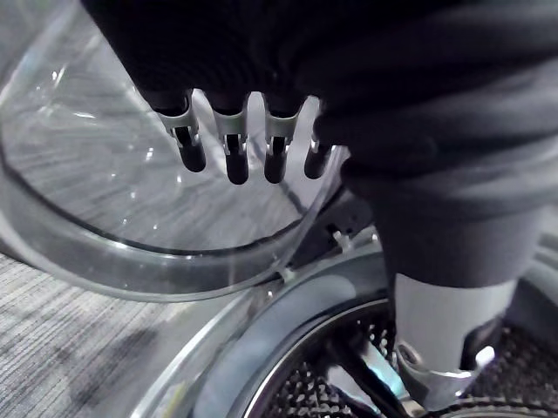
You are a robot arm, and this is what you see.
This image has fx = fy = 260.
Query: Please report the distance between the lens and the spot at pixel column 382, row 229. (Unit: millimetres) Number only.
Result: 70
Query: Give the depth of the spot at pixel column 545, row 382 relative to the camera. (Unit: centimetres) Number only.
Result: 15.1
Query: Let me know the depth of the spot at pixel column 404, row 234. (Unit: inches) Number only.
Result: 2.5
